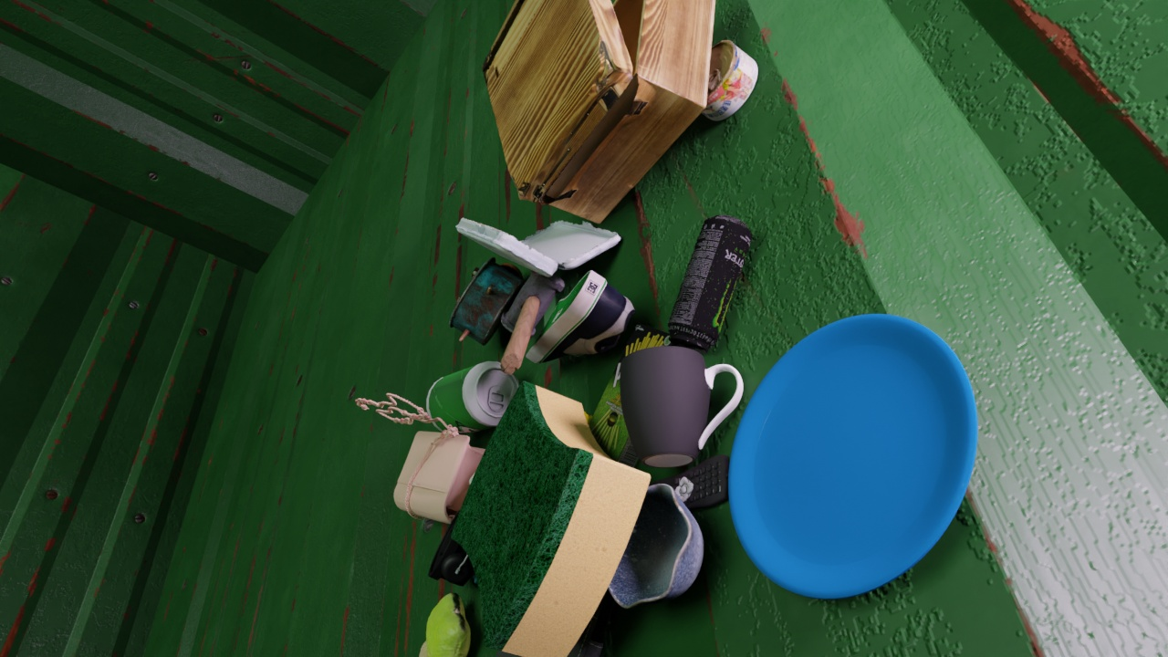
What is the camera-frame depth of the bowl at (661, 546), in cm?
74.6
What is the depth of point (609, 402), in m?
0.890
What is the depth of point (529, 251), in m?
1.096
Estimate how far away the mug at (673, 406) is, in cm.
79.6
